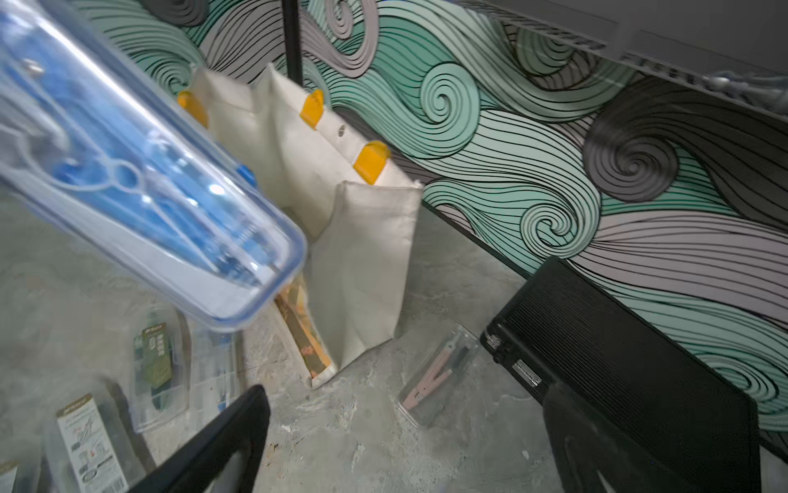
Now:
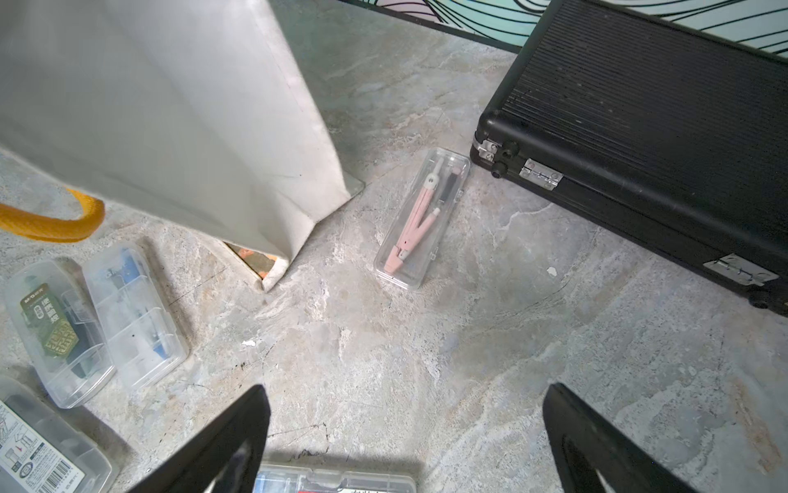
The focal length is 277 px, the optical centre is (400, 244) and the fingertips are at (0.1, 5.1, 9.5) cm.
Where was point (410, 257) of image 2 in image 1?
[424, 401]
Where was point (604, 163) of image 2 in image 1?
[569, 383]
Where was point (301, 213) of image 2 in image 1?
[358, 338]
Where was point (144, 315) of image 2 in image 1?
[222, 375]
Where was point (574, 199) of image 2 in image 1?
[547, 400]
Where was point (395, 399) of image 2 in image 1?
out of view
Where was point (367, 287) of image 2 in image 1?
[385, 414]
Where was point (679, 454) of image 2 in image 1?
out of view
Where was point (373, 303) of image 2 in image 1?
[387, 430]
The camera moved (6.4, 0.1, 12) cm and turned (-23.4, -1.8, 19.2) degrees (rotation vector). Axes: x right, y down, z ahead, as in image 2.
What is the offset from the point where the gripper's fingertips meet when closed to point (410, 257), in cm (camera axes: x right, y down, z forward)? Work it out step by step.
Same point in image 1: (424, 401)
Lens distortion: small, but non-square pixels can throw off triangulation
Estimated depth ≈ 26.4 cm
Right of the camera = (x - centre x) * depth / focal length = (410 - 400) * 26.4 / 277 = 1.0 cm
Down from the camera = (y - centre y) * depth / focal length = (257 - 244) * 26.4 / 277 = 1.2 cm
From the fingertips = (right, down, depth) - fingertips = (1.0, 1.2, 26.4) - (0.1, 5.1, 9.5) = (0.9, -3.9, 16.9) cm
Between the fingers? no
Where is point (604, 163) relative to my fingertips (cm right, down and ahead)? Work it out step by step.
Same point in image 1: (569, 383)
Lens distortion: small, but non-square pixels can throw off triangulation
Estimated depth ≈ 22.6 cm
Right of the camera ≈ 16.6 cm
Down from the camera ≈ -6.2 cm
From the fingertips = (right, down, depth) - fingertips = (16.6, -6.2, 22.6) - (0.1, 5.1, 9.5) = (16.5, -11.3, 13.1) cm
Between the fingers? no
